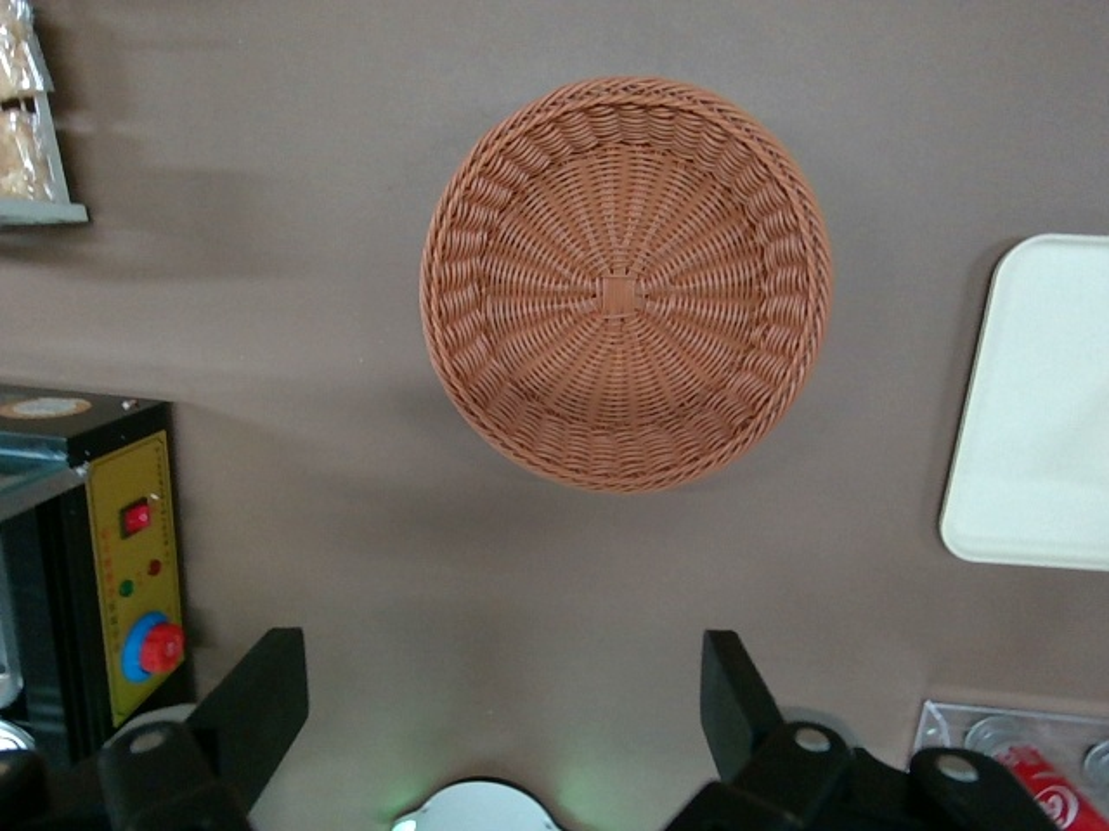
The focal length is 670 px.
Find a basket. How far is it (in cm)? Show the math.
Location: (626, 286)
Edge pixels: (626, 78), (626, 490)
Apparent size = 490 - 78 = 412 px
Actual size ≈ 29.1 cm
Distance from the camera = focal length × actual size / apparent size = 670 × 29.1 / 412 = 47.3 cm
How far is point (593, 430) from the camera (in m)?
0.55
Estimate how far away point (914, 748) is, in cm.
61.7
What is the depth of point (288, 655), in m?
0.14
